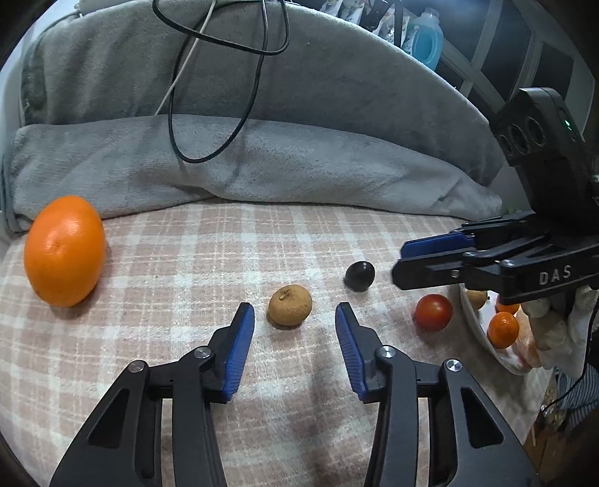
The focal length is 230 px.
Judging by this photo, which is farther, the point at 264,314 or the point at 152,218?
the point at 152,218

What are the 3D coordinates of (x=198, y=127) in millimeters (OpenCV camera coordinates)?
(-84, -105, 168)

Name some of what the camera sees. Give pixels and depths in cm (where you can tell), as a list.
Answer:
- dark plum-like fruit (359,276): 16.8 cm
- black cable (215,154)
- folded grey blanket (262,161): 19.3 cm
- white bowl (483,337): 13.1 cm
- pink checked cloth (180,262): 14.9 cm
- small tan fruit (289,304): 13.1 cm

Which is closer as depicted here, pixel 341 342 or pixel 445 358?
pixel 341 342

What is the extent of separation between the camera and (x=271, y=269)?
6.64 inches

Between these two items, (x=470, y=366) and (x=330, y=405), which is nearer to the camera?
(x=330, y=405)

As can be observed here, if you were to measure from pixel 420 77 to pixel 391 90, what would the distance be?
0.051 meters

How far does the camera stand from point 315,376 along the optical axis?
0.122 m

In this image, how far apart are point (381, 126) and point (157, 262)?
27.9 cm

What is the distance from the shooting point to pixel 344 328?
9.9 centimetres

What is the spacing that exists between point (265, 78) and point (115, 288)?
0.216 meters

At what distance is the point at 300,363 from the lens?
126 millimetres

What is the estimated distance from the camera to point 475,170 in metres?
0.339

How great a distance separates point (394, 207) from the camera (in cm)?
27.0

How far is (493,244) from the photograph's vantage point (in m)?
0.127

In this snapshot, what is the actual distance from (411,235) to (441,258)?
0.521ft

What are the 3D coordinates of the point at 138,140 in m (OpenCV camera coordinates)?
(-0.136, -0.094, 0.150)

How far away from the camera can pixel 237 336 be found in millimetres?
88
